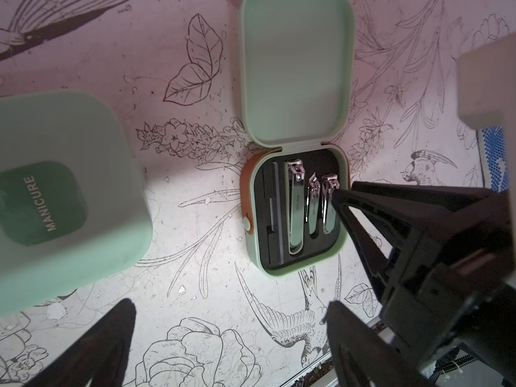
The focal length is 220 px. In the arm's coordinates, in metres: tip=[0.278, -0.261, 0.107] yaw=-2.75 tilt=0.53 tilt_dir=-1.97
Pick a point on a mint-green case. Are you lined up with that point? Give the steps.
Mint-green case: at (44, 223)
Where the gripper would land: (189, 242)
Gap right in the image ≈ -0.087 m
Gap up in the image ≈ 0.030 m
Image right, in the arm's axes = (cos(yaw), sin(yaw)) = (cos(-2.75), sin(-2.75)) = (-0.924, -0.382)
Image up, in the arm's axes = (-sin(yaw), cos(yaw)) = (0.382, -0.924)
Move = gap right × image right + gap up × image up = -0.087 × (-0.924, -0.382) + 0.030 × (0.382, -0.924) = (0.092, 0.006) m
New position = tip + move = (0.278, -0.261) + (0.092, 0.006) = (0.370, -0.255) m
Distance to move = √(0.092² + 0.006²) = 0.092 m
Lined up (within 0.02 m)? 0.092 ≥ 0.02, so no
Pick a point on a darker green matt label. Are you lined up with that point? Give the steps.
Darker green matt label: at (35, 196)
Where the gripper would land: (189, 242)
Gap right in the image ≈ -0.089 m
Gap up in the image ≈ 0.046 m
Image right, in the arm's axes = (cos(yaw), sin(yaw)) = (cos(-2.75), sin(-2.75)) = (-0.924, -0.382)
Image up, in the arm's axes = (-sin(yaw), cos(yaw)) = (0.382, -0.924)
Move = gap right × image right + gap up × image up = -0.089 × (-0.924, -0.382) + 0.046 × (0.382, -0.924) = (0.100, -0.009) m
New position = tip + move = (0.278, -0.261) + (0.100, -0.009) = (0.378, -0.270) m
Distance to move = √(0.100² + (-0.009)²) = 0.100 m
Lined up (within 0.02 m)? 0.100 ≥ 0.02, so no
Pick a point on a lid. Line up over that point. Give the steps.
Lid: at (297, 47)
Where the gripper would land: (189, 242)
Gap right in the image ≈ 0.101 m
Gap up in the image ≈ 0.159 m
Image right, in the arm's axes = (cos(yaw), sin(yaw)) = (cos(-2.75), sin(-2.75)) = (-0.924, -0.382)
Image up, in the arm's axes = (-sin(yaw), cos(yaw)) = (0.382, -0.924)
Move = gap right × image right + gap up × image up = 0.101 × (-0.924, -0.382) + 0.159 × (0.382, -0.924) = (-0.033, -0.185) m
New position = tip + move = (0.278, -0.261) + (-0.033, -0.185) = (0.245, -0.446) m
Distance to move = √((-0.033)² + (-0.185)²) = 0.188 m
Lined up before moving (within 0.02 m)? 0.188 ≥ 0.02, so no
